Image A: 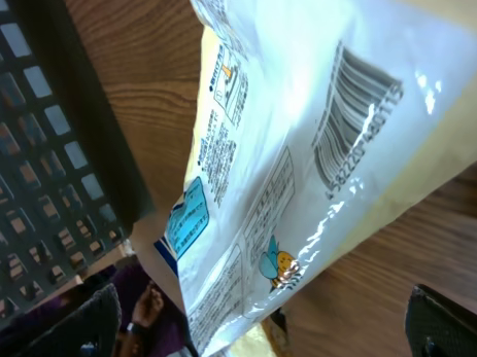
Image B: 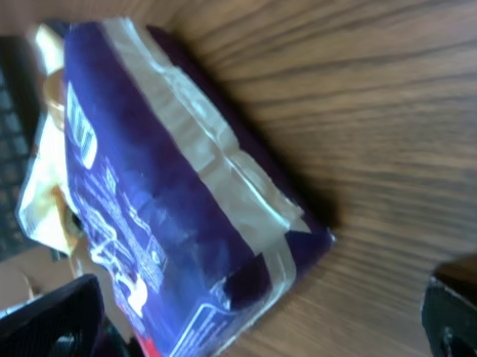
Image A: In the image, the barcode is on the right.
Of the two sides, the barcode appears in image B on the left.
